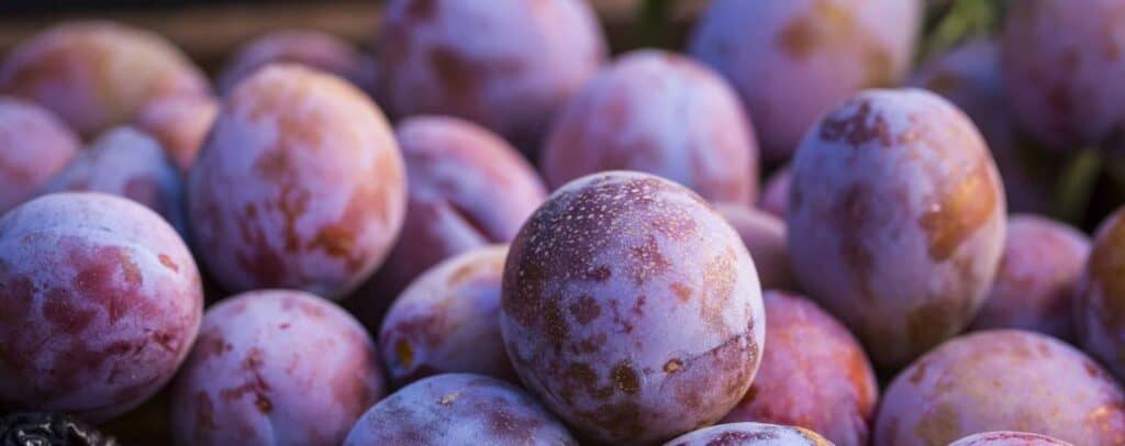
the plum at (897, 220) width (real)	3.8 centimeters
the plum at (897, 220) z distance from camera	28.1 centimeters
